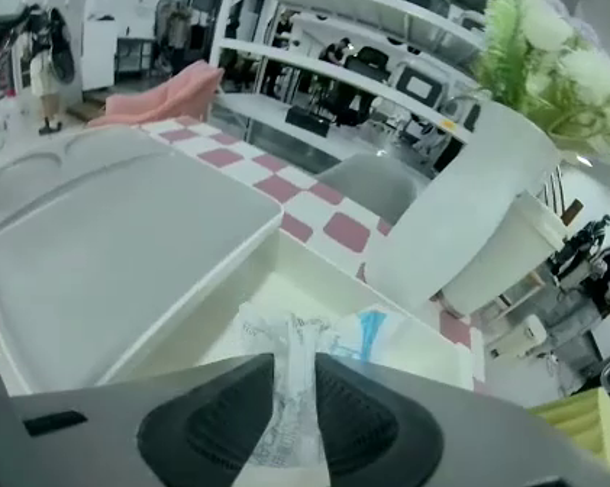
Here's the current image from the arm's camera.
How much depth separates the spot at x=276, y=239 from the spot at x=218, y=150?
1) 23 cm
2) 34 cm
1) 23 cm
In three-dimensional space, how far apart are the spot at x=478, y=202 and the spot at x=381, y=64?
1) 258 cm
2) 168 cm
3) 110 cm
1) 258 cm
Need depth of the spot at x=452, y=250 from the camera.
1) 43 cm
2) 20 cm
2) 20 cm
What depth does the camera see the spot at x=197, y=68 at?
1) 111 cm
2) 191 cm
1) 111 cm
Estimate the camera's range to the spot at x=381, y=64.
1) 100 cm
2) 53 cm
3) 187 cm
3) 187 cm
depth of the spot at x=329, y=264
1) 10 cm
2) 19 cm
2) 19 cm
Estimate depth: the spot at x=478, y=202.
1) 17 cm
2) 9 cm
1) 17 cm
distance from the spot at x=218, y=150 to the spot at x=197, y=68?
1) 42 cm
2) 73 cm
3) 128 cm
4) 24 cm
3) 128 cm
